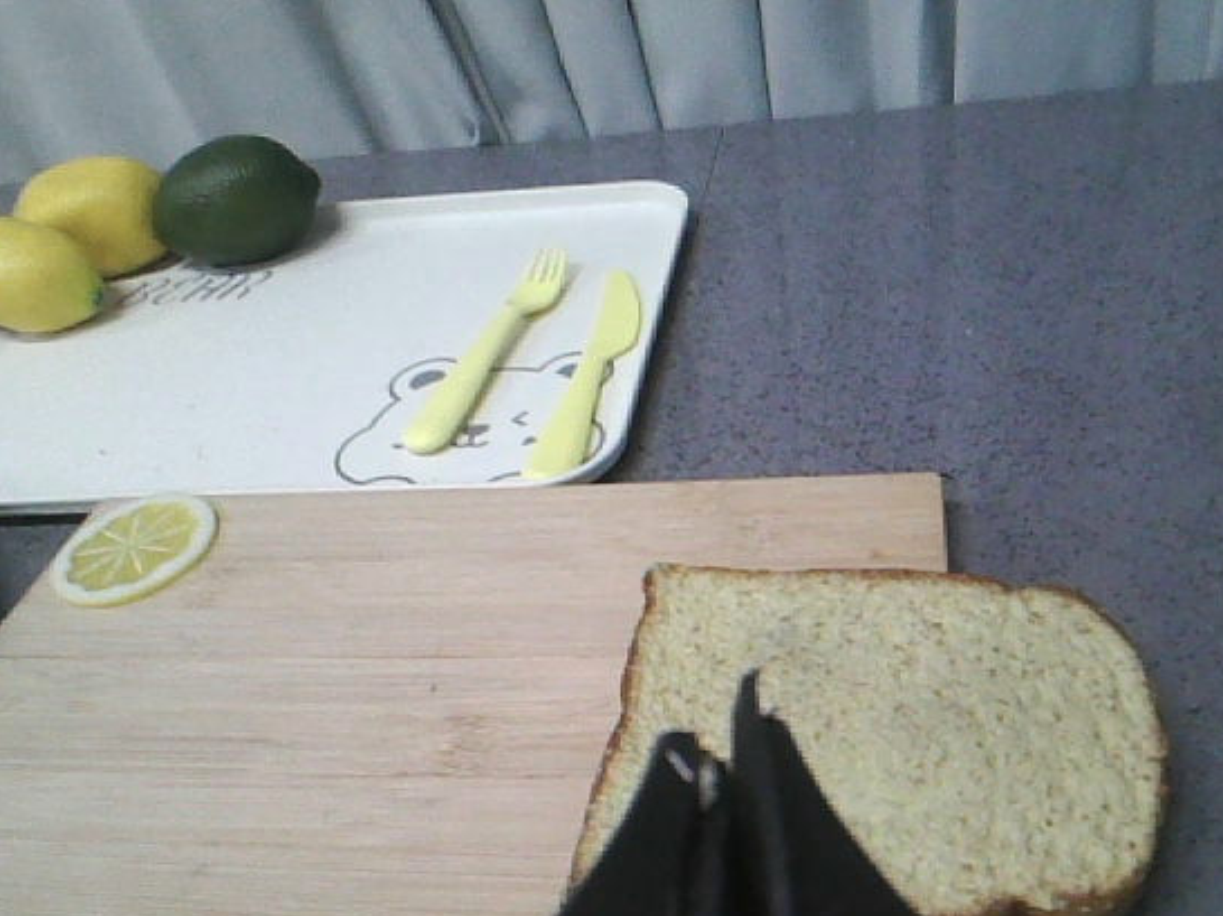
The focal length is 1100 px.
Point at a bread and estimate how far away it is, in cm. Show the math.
Location: (973, 724)
Edge pixels: (624, 698), (1160, 802)
Size in the image = √((1160 - 624)² + (802 - 698)²) = 546 px
True size ≈ 13.9 cm
Depth = focal length · true size / size in the image = 1100 · 13.9 / 546 = 28.0 cm
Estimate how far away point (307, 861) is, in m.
0.30
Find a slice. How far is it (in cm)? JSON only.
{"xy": [126, 552], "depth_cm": 40.5}
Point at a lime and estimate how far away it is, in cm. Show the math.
Location: (236, 200)
Edge pixels: (237, 135), (237, 263)
Size in the image = 263 - 135 = 128 px
True size ≈ 6.6 cm
Depth = focal length · true size / size in the image = 1100 · 6.6 / 128 = 56.7 cm
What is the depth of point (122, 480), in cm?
47.2
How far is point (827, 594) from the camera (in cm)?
33.0
